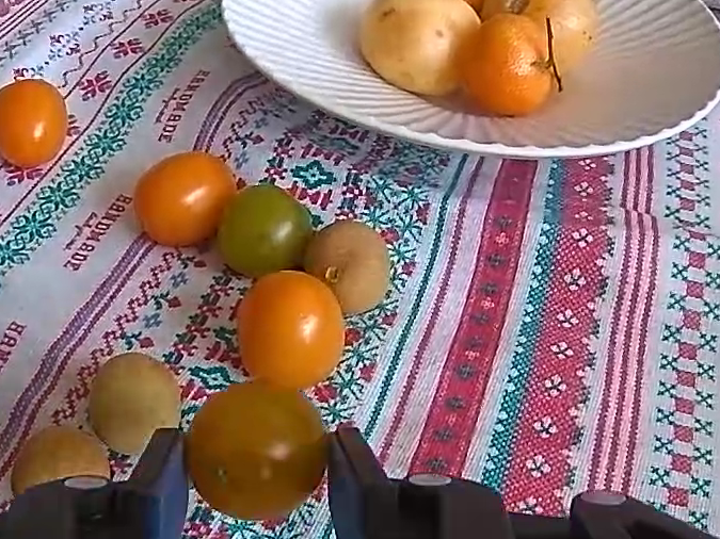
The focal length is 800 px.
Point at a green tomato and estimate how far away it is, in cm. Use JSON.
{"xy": [262, 230], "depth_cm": 25.0}
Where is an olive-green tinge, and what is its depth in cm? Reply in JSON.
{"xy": [256, 446], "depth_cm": 13.4}
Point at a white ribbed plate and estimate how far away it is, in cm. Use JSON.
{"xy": [669, 71], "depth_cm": 28.2}
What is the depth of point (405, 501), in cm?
10.2
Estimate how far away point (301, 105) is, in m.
0.31
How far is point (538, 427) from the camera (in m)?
0.21
